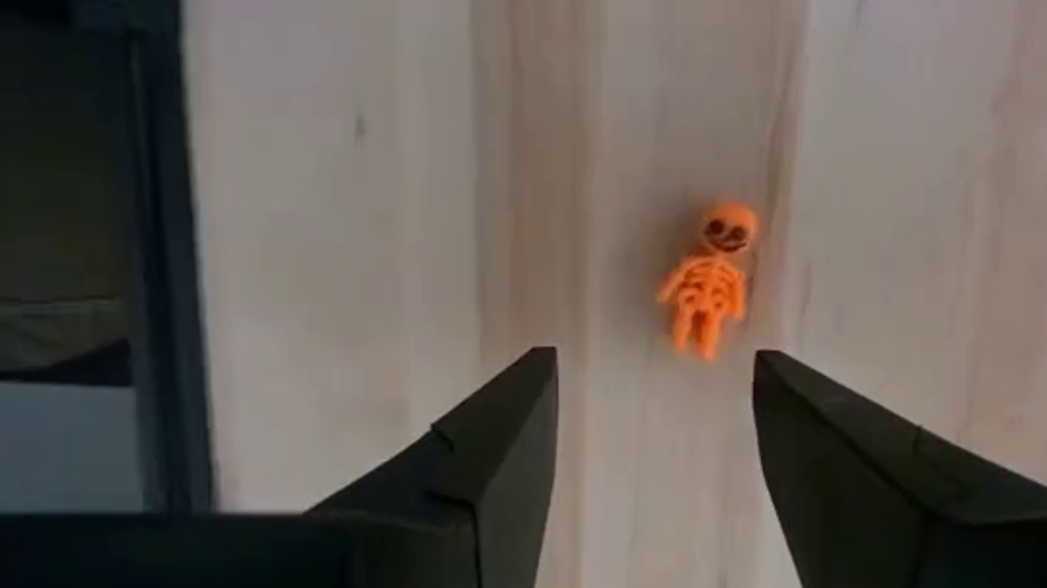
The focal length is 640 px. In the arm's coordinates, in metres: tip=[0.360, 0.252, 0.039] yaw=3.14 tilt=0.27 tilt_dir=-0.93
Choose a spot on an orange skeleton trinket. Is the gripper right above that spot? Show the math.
Orange skeleton trinket: pixel (709, 283)
Spot straight below the gripper: (680, 341)
Error right in the image ≈ 0.006 m
Error up in the image ≈ 0.013 m
Image right, in the arm's axes = (cos(yaw), sin(yaw)) = (cos(3.14), sin(3.14)) = (-1.000, 0.002)
Image up, in the arm's axes = (-sin(yaw), cos(yaw)) = (-0.002, -1.000)
Move = error right · image right + error up · image up = 0.006 · (-1.000, 0.002) + 0.013 · (-0.002, -1.000) = (-0.006, -0.013) m
Target = tip + move = (0.360, 0.252) + (-0.006, -0.013) = (0.354, 0.239) m
Distance to move = √((-0.006)² + (-0.013)²) = 0.014 m
Lined up (within 0.02 m)? 0.014 < 0.02, so yes
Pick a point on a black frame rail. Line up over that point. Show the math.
Black frame rail: pixel (156, 224)
Spot straight below the gripper: (680, 341)
Error right in the image ≈ -0.124 m
Error up in the image ≈ 0.025 m
Image right, in the arm's axes = (cos(yaw), sin(yaw)) = (cos(3.14), sin(3.14)) = (-1.000, 0.002)
Image up, in the arm's axes = (-sin(yaw), cos(yaw)) = (-0.002, -1.000)
Move = error right · image right + error up · image up = -0.124 · (-1.000, 0.002) + 0.025 · (-0.002, -1.000) = (0.124, -0.025) m
Target = tip + move = (0.360, 0.252) + (0.124, -0.025) = (0.484, 0.227) m
Distance to move = √(0.124² + (-0.025)²) = 0.126 m
Lined up before moving (within 0.02 m)? 0.126 ≥ 0.02, so no
